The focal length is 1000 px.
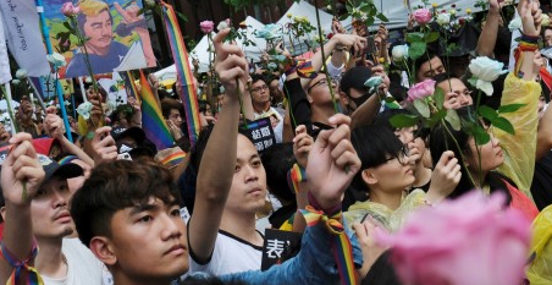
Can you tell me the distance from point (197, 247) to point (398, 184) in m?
1.14

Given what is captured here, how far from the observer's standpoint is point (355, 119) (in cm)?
535

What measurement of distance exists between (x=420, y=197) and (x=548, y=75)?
3623 millimetres

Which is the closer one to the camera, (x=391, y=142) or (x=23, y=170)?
(x=23, y=170)

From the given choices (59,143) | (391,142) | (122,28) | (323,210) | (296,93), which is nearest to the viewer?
(323,210)

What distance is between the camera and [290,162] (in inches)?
190

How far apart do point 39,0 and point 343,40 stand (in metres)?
3.13

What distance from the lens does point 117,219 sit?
304 centimetres

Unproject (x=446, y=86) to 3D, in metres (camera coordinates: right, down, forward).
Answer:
(0.83, -0.27, 4.86)

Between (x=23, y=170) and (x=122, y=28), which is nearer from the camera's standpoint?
(x=23, y=170)

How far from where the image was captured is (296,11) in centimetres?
1953

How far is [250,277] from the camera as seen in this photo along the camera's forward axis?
305 cm

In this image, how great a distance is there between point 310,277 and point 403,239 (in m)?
1.91

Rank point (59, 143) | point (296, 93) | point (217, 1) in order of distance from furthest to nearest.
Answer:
point (217, 1), point (296, 93), point (59, 143)

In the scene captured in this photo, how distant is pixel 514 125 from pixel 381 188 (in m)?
0.71

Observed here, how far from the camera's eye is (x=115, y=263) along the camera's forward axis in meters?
3.04

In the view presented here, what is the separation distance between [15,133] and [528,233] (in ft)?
8.50

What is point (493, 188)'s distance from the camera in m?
3.99

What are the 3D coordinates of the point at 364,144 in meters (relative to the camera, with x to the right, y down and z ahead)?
(0.37, 0.01, 4.16)

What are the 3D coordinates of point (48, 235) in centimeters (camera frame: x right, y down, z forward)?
(-82, 34, 367)

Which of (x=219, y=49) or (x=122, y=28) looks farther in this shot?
(x=122, y=28)

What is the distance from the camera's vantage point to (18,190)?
2897 mm

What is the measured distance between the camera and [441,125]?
3.92 meters
